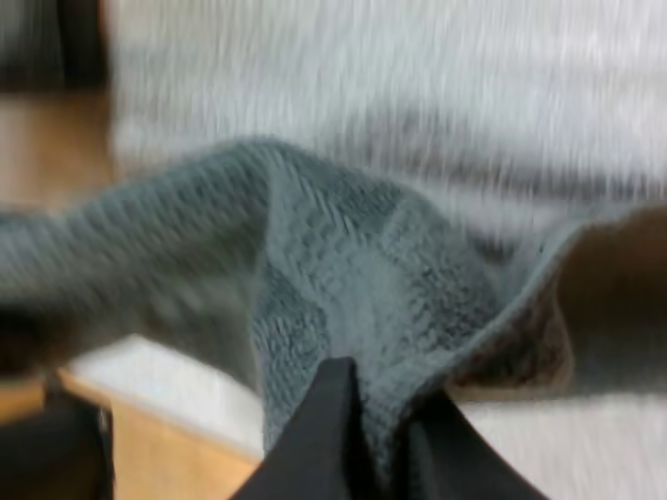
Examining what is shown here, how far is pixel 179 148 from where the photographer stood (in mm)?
375

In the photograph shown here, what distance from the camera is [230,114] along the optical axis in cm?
35.1

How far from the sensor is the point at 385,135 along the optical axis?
0.300 meters

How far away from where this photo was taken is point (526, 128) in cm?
26.3

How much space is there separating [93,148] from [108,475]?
0.736 ft

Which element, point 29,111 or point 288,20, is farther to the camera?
point 29,111

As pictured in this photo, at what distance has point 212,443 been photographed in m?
0.383

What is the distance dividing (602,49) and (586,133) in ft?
0.105

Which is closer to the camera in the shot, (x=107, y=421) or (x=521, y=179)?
(x=521, y=179)

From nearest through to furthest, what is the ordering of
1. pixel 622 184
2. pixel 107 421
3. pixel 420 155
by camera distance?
pixel 622 184
pixel 420 155
pixel 107 421

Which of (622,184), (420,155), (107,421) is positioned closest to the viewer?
(622,184)

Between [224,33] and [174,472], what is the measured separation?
0.268 m

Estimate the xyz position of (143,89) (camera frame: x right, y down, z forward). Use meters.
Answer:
(-0.120, -0.103, 0.387)

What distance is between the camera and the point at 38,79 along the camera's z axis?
14.83 inches

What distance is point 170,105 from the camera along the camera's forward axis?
0.376 m

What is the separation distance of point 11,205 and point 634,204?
426 mm

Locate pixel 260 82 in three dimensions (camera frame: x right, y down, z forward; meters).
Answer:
(-0.043, -0.094, 0.337)

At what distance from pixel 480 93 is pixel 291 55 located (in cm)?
10.5

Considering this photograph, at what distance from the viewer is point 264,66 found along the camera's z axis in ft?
1.099

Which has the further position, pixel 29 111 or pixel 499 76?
pixel 29 111

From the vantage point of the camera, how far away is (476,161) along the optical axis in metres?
0.276

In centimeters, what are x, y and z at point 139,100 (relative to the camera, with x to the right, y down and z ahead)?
(-12.3, -9.7, 39.0)

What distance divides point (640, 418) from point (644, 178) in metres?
0.093
